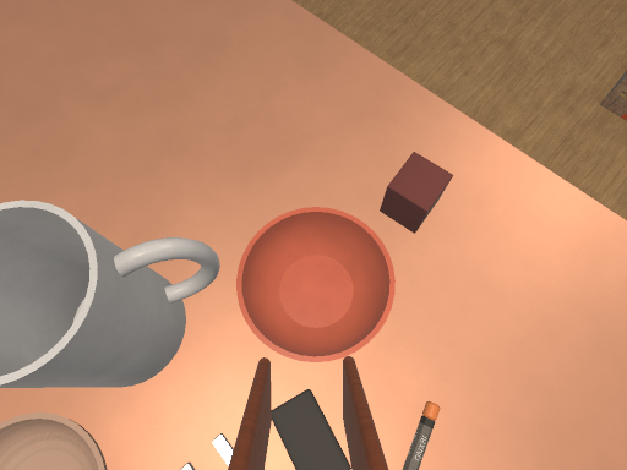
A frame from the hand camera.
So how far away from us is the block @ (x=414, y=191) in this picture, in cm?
about 24.5 cm

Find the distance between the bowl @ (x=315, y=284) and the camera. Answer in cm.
about 26.2 cm

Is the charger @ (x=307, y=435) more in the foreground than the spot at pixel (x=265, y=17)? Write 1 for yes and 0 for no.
1

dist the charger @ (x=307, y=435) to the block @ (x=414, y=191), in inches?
about 5.8 in

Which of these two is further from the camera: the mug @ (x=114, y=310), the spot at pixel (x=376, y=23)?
the spot at pixel (x=376, y=23)

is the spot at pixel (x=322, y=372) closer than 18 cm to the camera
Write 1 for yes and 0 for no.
0

